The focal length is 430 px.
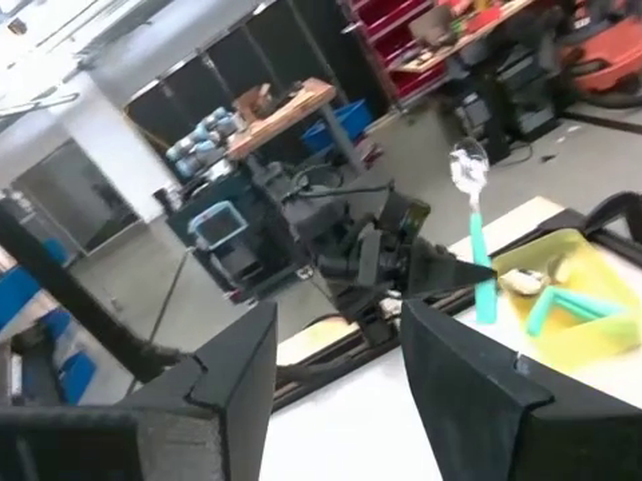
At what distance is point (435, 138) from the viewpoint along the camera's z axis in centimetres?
381.3

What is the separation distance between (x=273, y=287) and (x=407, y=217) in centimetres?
271.4

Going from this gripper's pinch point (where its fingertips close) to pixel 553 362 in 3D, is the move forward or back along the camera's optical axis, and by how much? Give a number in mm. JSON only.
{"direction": "forward", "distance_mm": 428}

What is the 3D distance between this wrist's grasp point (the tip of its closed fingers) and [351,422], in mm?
604

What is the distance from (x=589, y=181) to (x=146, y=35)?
446.2cm

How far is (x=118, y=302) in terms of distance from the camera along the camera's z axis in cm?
459.3

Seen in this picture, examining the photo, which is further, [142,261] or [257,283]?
[142,261]

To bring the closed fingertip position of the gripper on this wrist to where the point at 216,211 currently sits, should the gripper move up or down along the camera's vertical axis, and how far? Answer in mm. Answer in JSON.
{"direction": "up", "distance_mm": 201}

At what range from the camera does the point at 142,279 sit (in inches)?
189.77

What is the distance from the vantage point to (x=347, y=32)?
4.401m

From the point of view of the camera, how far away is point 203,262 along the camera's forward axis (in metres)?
2.896

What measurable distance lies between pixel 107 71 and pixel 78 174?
1236mm

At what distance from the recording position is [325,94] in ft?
8.788

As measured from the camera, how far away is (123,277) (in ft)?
16.468

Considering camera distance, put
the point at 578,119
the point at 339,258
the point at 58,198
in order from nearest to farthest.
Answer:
the point at 339,258
the point at 578,119
the point at 58,198

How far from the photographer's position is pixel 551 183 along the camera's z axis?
7.895ft

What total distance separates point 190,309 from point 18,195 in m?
2.745

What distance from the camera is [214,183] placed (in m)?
2.695

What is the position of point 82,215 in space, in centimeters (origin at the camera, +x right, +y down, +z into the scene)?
(-291.9, -30.2, 509.2)

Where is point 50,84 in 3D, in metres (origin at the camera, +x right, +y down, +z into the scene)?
(-3.009, -1.730, 4.596)

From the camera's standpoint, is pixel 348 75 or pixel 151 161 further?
pixel 151 161

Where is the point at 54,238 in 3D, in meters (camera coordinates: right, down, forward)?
(-3.066, -0.023, 4.759)

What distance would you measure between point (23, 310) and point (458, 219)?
11.286 feet

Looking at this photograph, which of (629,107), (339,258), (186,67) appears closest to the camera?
(339,258)

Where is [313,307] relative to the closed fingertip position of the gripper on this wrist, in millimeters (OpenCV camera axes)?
(-55, 394, 2540)

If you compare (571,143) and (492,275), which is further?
(571,143)

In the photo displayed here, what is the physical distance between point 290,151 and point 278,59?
1257 mm
